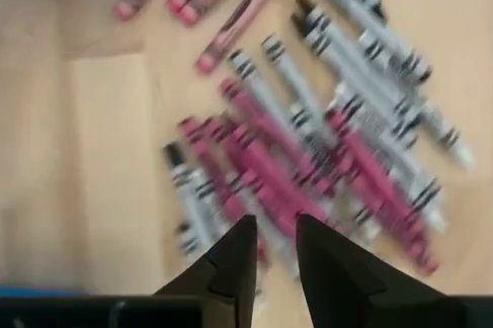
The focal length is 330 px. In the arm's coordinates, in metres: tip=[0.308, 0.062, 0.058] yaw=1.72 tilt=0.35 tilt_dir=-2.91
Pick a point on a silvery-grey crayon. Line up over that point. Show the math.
Silvery-grey crayon: at (416, 67)
Spot straight below the gripper: (274, 204)
Gap right in the image ≈ 0.074 m
Gap up in the image ≈ 0.071 m
Image right, in the arm's axes = (cos(yaw), sin(yaw)) = (cos(1.72), sin(1.72)) = (-0.149, 0.989)
Image up, in the arm's axes = (-sin(yaw), cos(yaw)) = (-0.989, -0.149)
Move = gap right · image right + gap up · image up = 0.074 · (-0.149, 0.989) + 0.071 · (-0.989, -0.149) = (-0.081, 0.063) m
New position = tip + move = (0.308, 0.062) + (-0.081, 0.063) = (0.227, 0.125) m
Length of the move = √((-0.081)² + 0.063²) = 0.103 m
Lined up to begin with (within 0.02 m)? 0.103 ≥ 0.02, so no
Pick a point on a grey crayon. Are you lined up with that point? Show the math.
Grey crayon: at (274, 50)
Spot straight below the gripper: (274, 204)
Gap right in the image ≈ 0.001 m
Gap up in the image ≈ 0.080 m
Image right, in the arm's axes = (cos(yaw), sin(yaw)) = (cos(1.72), sin(1.72)) = (-0.149, 0.989)
Image up, in the arm's axes = (-sin(yaw), cos(yaw)) = (-0.989, -0.149)
Move = gap right · image right + gap up · image up = 0.001 · (-0.149, 0.989) + 0.080 · (-0.989, -0.149) = (-0.079, -0.011) m
New position = tip + move = (0.308, 0.062) + (-0.079, -0.011) = (0.229, 0.051) m
Length of the move = √((-0.079)² + (-0.011)²) = 0.080 m
Lined up (within 0.02 m)? 0.080 ≥ 0.02, so no
